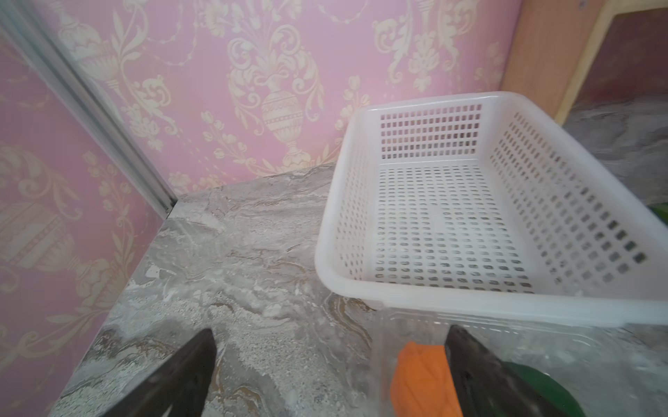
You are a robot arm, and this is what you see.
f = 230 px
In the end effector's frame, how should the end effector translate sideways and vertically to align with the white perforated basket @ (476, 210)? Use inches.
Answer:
8.5 inches right / 3.0 inches down
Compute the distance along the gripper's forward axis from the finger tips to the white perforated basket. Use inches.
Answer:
approx. 9.7 inches
